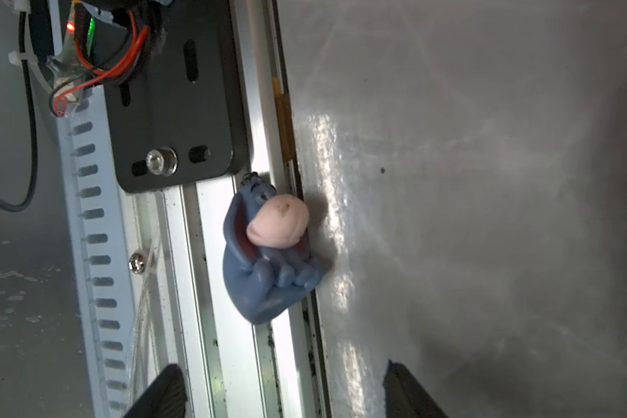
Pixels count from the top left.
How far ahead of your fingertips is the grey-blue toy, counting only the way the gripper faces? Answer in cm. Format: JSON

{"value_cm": 2.0}

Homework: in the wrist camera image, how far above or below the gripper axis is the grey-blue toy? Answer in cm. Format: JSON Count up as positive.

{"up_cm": 2.0}

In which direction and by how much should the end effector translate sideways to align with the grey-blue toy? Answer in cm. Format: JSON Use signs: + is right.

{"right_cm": -0.5}

